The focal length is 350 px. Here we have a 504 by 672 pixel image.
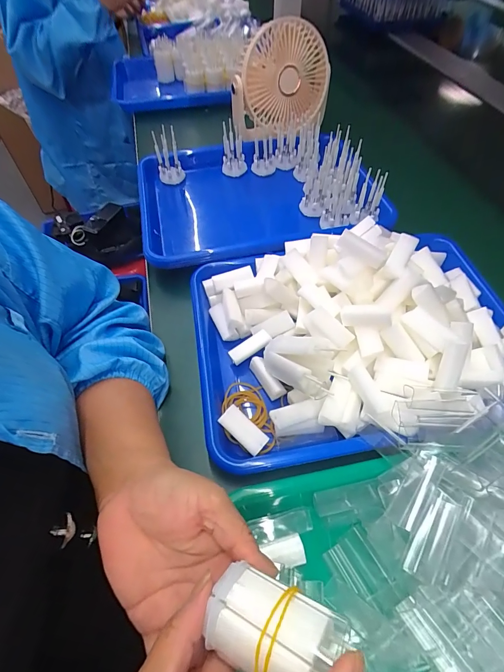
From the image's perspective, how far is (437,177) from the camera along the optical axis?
3.032 feet

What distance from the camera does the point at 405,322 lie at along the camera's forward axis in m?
0.321

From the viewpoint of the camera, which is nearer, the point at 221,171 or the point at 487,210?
the point at 221,171

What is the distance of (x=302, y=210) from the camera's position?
49.4cm

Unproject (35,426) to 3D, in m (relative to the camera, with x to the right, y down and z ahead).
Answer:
(-0.123, 0.052, 0.197)

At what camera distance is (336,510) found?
272 millimetres

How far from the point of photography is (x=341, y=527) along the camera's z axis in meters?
0.273

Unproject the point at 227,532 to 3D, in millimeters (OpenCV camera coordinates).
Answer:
(-14, 115, 201)

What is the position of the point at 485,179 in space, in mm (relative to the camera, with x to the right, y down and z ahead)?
(619, -416, 915)

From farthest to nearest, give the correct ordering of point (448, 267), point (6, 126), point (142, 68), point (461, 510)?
point (6, 126), point (142, 68), point (448, 267), point (461, 510)

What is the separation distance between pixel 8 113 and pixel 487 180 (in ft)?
5.002

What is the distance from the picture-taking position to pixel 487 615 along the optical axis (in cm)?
21.1

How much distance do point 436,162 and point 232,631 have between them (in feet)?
3.453

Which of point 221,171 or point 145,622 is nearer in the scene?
point 145,622

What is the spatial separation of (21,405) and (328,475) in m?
0.224

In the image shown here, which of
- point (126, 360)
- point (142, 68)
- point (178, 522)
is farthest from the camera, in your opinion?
point (142, 68)

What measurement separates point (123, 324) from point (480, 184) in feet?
3.352

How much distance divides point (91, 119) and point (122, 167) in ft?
0.459

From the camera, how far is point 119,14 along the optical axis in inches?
36.76

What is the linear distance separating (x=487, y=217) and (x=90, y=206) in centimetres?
121.5

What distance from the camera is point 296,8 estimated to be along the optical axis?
550 millimetres

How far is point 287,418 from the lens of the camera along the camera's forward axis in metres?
0.304

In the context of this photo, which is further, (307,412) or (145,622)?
(307,412)
